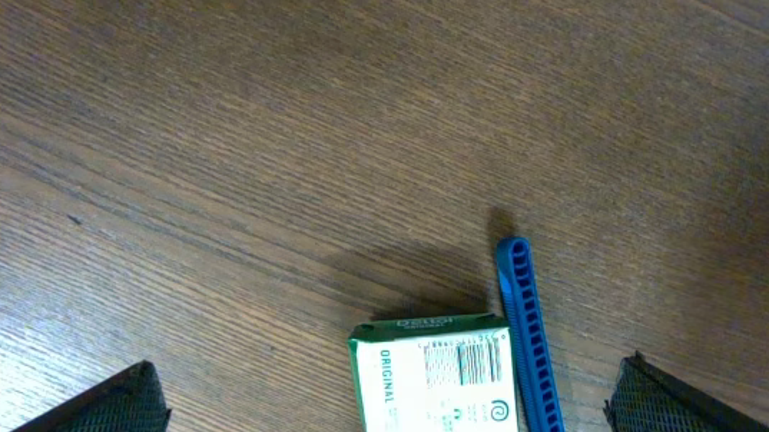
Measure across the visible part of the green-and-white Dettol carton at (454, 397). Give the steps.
Actual size ~ 5.2 cm
Endpoints: (360, 404), (514, 393)
Size in pixels = sqrt((514 - 360)**2 + (404 - 393)**2) = 154 px
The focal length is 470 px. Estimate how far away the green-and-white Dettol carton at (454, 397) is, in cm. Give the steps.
Depth = focal length * actual size / size in pixels = 470 * 5.2 / 154 = 15.9 cm
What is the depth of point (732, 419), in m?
0.067
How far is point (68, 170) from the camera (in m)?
0.182
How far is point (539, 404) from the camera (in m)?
0.175
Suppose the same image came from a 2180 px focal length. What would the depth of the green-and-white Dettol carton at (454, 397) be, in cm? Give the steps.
Depth = focal length * actual size / size in pixels = 2180 * 5.2 / 154 = 73.6 cm
